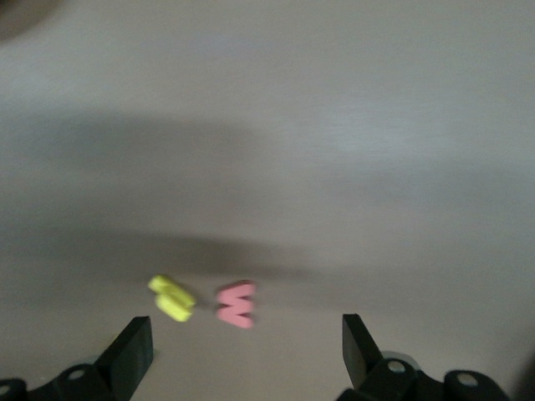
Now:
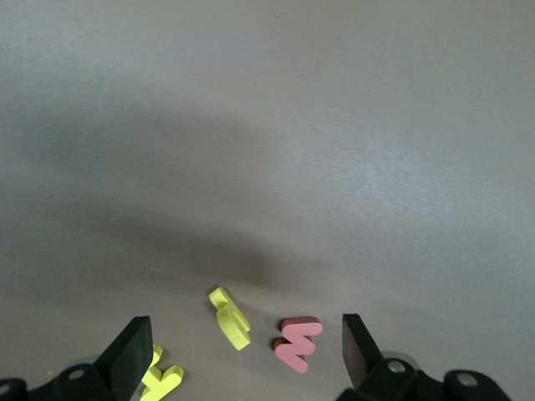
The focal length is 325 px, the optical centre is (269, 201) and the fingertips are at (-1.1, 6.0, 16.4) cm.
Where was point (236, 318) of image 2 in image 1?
[177, 296]
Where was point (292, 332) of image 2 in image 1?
[227, 296]
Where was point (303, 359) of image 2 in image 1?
[245, 316]
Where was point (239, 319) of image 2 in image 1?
[181, 297]
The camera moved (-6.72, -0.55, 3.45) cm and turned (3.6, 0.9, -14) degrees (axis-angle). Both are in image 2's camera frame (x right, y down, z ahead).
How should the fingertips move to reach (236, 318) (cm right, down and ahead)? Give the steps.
Match in image 1: (177, 296)
Lens distortion: small
With the camera's turn undone = (177, 296) rotated by (-3.6, -0.9, 14) degrees = (146, 292)
Parallax in x = 146 - 236 = -90 px
Pixels from centre = 146 - 269 = -123 px
Depth = (focal length · move right - pixels from centre · move ahead) / parallax = (325 · (-6.72) - (-123) · 3.45) / (-90) = (-2184 - (-424.35)) / (-90) = -1759.65 / (-90) = 19.6 cm
Right of the camera = (x - centre x) · depth / focal length = (236 - 269) · 19.6 / 325 = -2.0 cm
Down from the camera = (y - centre y) · depth / focal length = (318 - 201) · 19.6 / 325 = 7.1 cm
Offset = (right, down, depth) - fingertips = (-2.0, 7.1, 19.6) - (-1.1, 6.0, 16.4) = (-0.9, 1.1, 3.2) cm
Would closing now pinch that exact spot? no
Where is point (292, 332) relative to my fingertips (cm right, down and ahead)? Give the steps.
Match in image 1: (227, 296)
Lens distortion: small
With the camera's turn undone = (227, 296) rotated by (-3.6, -0.9, 14) degrees = (196, 305)
Parallax in x = 196 - 292 = -96 px
Pixels from centre = 196 - 269 = -73 px
Depth = (focal length · move right - pixels from centre · move ahead) / parallax = (325 · (-6.72) - (-73) · 3.45) / (-96) = (-2184 - (-251.85)) / (-96) = -1932.15 / (-96) = 20.1 cm
Right of the camera = (x - centre x) · depth / focal length = (292 - 269) · 20.1 / 325 = 1.4 cm
Down from the camera = (y - centre y) · depth / focal length = (332 - 201) · 20.1 / 325 = 8.1 cm
Offset = (right, down, depth) - fingertips = (1.4, 8.1, 20.1) - (-1.1, 6.0, 16.4) = (2.5, 2.1, 3.7) cm
Would closing now pinch that exact spot? no
